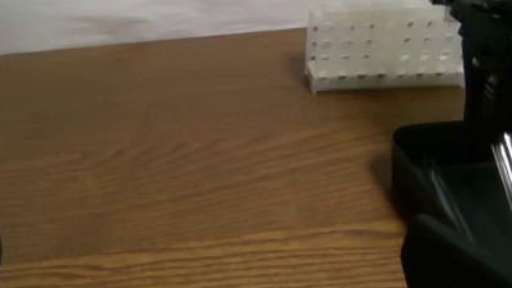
How far should the end effector advance along its axis to be level with the tray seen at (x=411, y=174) (centimetres)?

~18.0 centimeters

hmm, the rack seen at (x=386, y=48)... left of my hand or right?

right

How far to the left or right of where the gripper is pointing is the tray (centimetres)?

14.5 centimeters to the right

